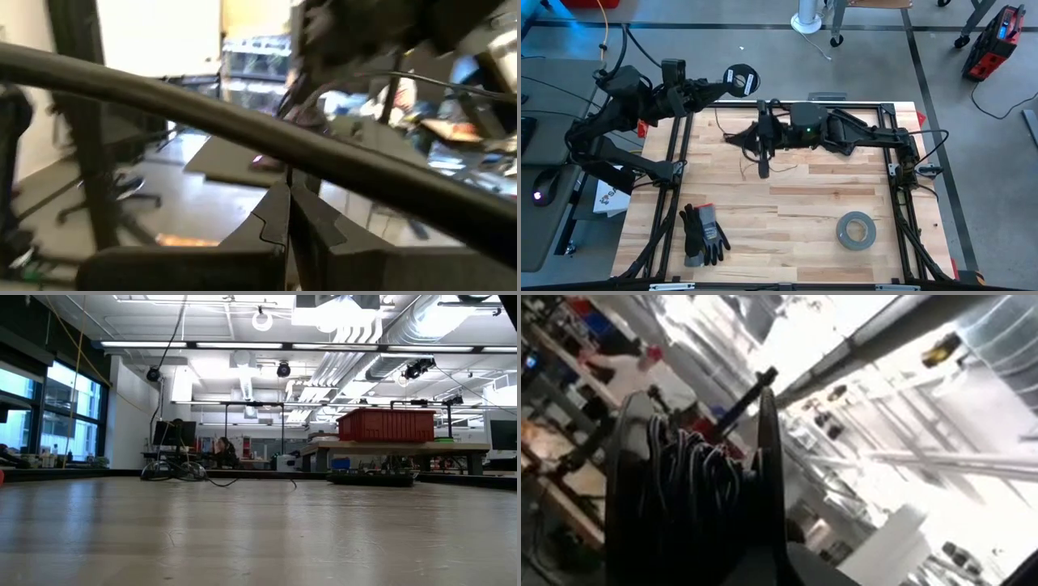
**If I'm looking through this camera, how far away is the spool at (685, 513)?**
0.11m.

**For this image, determine the depth of the spot at (808, 418).**
5.01m.

**Need depth of the spot at (997, 335) from the camera.**
2.51m.

**Which of the two, the spot at (888, 346) or the spot at (732, 503), is further from the camera?**
The spot at (888, 346).

**Measure the straight-line distance from the spool at (685, 513) to the spot at (925, 311).**
2.19m.

